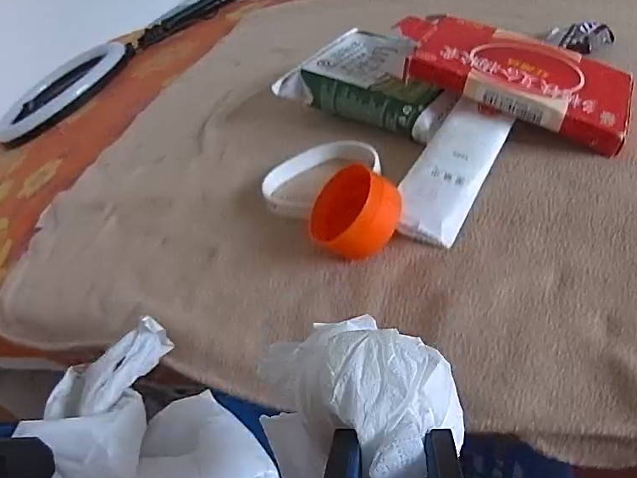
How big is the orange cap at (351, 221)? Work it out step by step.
Actual size ≈ 4.2 cm
Endpoints: (333, 251), (379, 175)
Size in pixels = √((379 − 333)² + (251 − 175)²) = 89 px
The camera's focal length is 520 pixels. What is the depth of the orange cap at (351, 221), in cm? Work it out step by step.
Depth = focal length × actual size ÷ size in pixels = 520 × 4.2 ÷ 89 = 24.5 cm
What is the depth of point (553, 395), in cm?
19.9
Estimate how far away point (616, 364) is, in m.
0.198
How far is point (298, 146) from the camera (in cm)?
34.1
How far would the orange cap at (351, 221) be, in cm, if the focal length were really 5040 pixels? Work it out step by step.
Depth = focal length × actual size ÷ size in pixels = 5040 × 4.2 ÷ 89 = 237.8 cm
